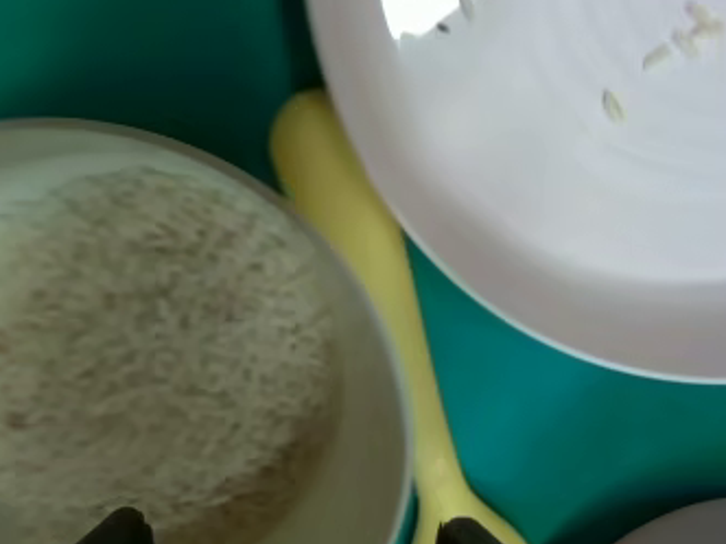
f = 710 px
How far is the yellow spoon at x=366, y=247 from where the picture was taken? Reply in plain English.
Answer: 16.0 cm or so.
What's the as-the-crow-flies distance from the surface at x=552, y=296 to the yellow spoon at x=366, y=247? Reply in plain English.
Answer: I'd say 4.4 cm.
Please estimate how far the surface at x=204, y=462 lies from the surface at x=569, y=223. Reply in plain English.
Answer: approx 10.0 cm
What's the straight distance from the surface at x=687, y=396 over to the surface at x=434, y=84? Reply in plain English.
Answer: They're about 10.5 cm apart.
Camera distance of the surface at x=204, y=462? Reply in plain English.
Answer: Roughly 16.0 cm.
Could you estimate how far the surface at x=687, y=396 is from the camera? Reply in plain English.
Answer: It's roughly 18.9 cm from the lens.
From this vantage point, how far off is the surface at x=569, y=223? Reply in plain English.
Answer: That's 16.9 cm.
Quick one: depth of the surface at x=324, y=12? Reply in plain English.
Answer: It's roughly 14.0 cm from the lens.
